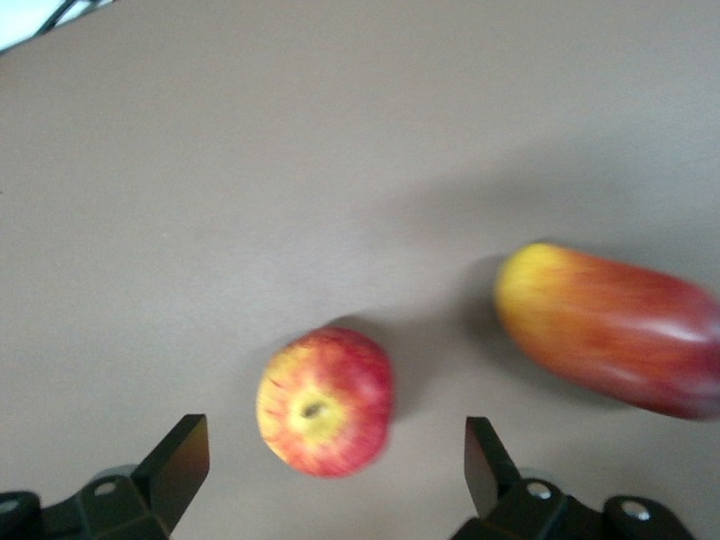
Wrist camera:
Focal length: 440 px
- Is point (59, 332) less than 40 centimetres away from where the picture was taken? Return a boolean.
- True
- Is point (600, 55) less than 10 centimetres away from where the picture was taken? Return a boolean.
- False
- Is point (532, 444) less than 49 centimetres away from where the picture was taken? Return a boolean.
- True
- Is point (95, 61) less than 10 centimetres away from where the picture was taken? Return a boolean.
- False
